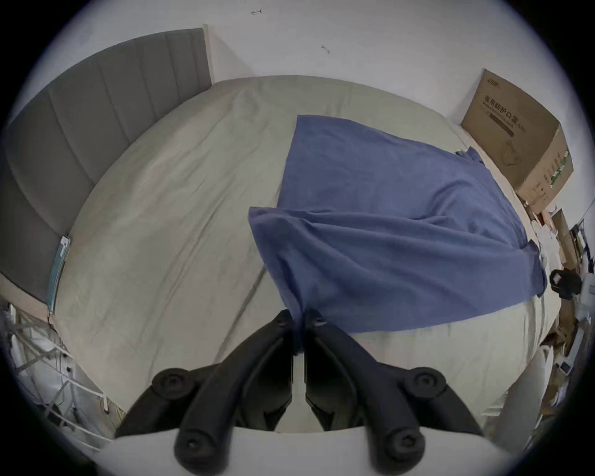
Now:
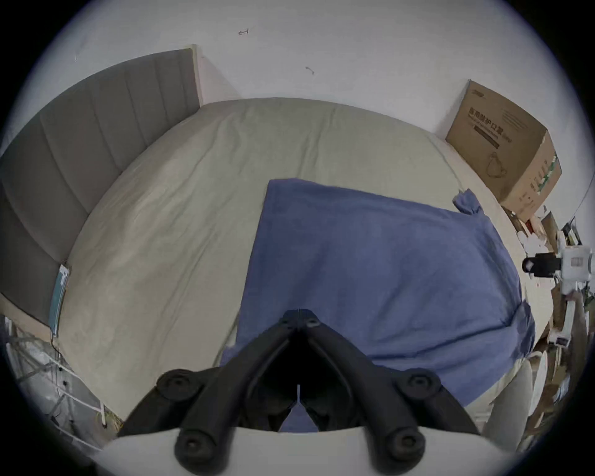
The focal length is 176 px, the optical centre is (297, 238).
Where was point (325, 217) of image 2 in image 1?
[357, 172]
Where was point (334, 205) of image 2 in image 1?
[365, 163]
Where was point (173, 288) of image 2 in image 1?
[183, 242]
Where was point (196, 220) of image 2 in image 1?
[214, 173]
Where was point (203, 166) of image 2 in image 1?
[221, 128]
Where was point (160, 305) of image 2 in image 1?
[167, 263]
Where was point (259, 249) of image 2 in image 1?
[288, 198]
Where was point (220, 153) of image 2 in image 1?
[238, 116]
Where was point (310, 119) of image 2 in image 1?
[329, 92]
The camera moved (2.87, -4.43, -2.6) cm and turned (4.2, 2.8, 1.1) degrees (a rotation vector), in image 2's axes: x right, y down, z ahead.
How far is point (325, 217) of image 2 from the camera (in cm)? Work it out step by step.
In image 1: (357, 172)
Lens distortion: too large to triangulate
Estimated depth ≈ 26.1 cm
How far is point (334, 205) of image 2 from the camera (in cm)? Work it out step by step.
In image 1: (365, 163)
Lens distortion: too large to triangulate
Estimated depth ≈ 27.6 cm
